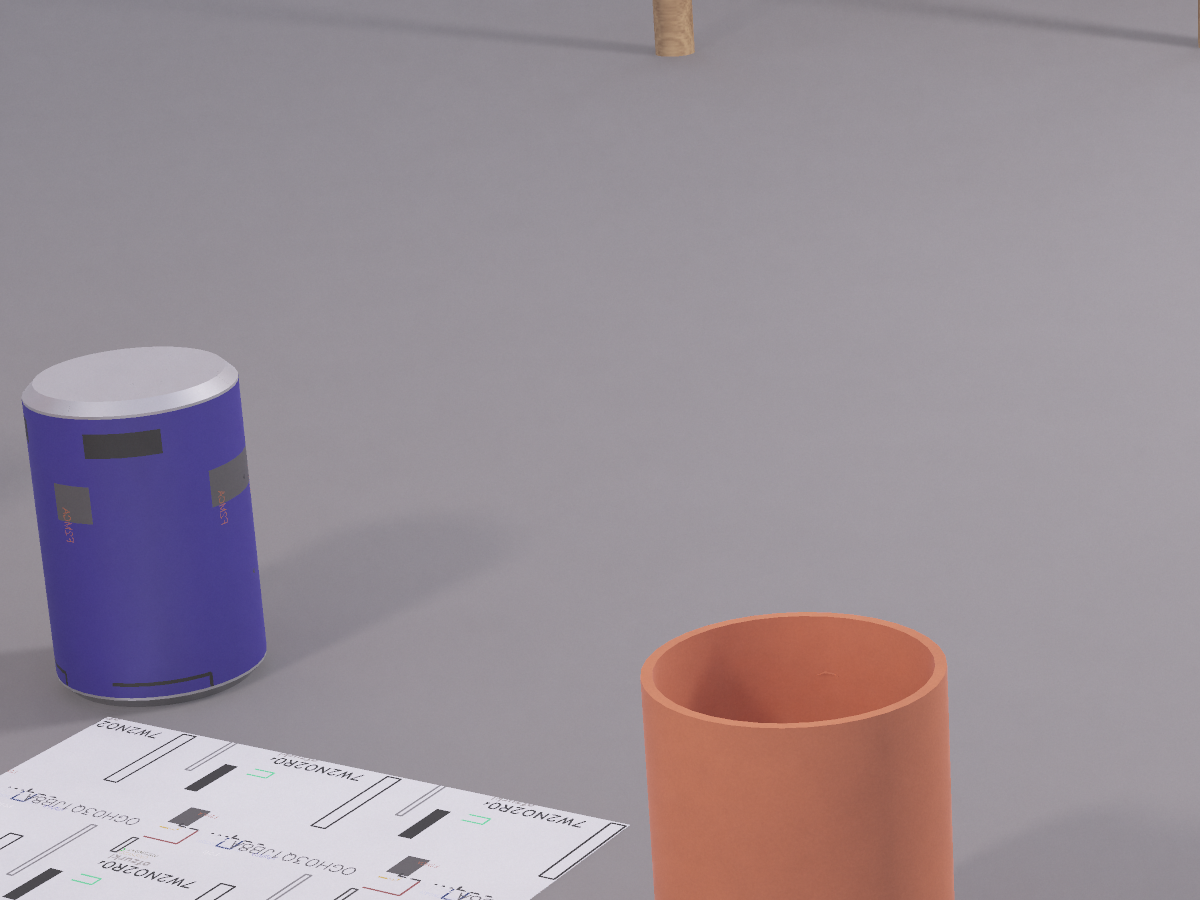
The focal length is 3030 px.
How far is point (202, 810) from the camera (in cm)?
95.6
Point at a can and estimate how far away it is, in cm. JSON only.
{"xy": [145, 525], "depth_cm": 101.8}
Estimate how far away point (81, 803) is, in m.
0.97
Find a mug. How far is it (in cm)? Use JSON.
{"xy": [799, 779], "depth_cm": 73.4}
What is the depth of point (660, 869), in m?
0.77
